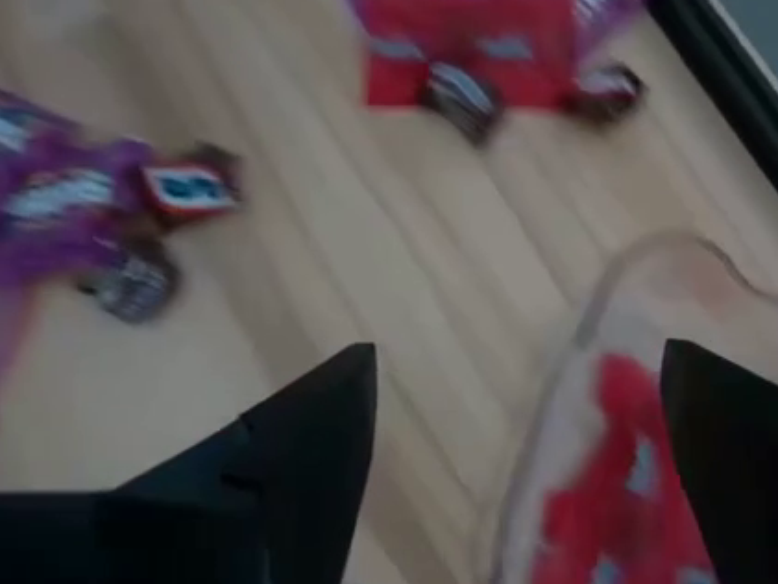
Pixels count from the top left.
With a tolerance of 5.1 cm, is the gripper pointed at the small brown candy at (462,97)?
yes
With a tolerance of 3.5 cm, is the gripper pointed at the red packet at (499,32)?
no
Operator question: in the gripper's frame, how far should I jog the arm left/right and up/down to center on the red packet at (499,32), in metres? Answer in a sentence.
In the gripper's frame, pointing the fingers straight at the red packet at (499,32) calls for a shift of 0.015 m right and 0.059 m up.
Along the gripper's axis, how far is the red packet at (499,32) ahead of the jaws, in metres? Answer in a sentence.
The axial distance from the jaws to the red packet at (499,32) is 0.241 m.
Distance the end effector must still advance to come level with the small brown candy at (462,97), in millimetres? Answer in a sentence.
In the pointing direction, the distance still to close between the jaws and the small brown candy at (462,97) is 210 mm.
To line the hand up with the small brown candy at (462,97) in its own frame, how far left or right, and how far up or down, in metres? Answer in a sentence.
The in-plane displacement from the gripper axis to the small brown candy at (462,97) amounts to 0.004 m left and 0.029 m up.
